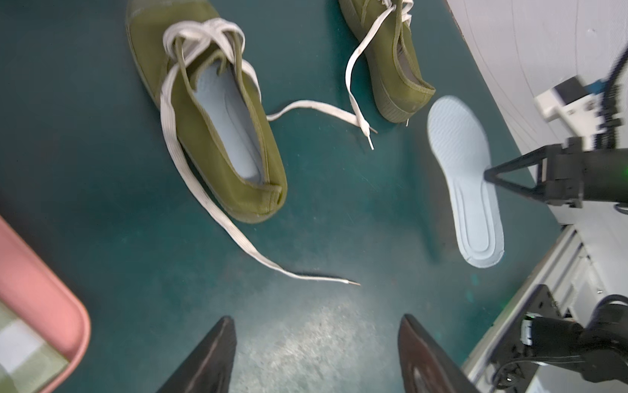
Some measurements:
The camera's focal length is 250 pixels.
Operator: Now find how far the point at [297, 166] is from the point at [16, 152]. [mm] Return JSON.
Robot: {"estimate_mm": 246}
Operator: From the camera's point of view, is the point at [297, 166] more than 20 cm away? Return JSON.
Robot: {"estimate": true}
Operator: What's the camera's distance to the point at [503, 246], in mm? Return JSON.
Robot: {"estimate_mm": 423}
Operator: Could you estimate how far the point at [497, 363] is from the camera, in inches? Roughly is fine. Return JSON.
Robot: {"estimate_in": 15}
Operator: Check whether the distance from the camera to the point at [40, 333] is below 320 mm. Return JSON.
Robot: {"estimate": true}
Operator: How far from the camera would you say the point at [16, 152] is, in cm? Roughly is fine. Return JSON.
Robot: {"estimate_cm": 21}
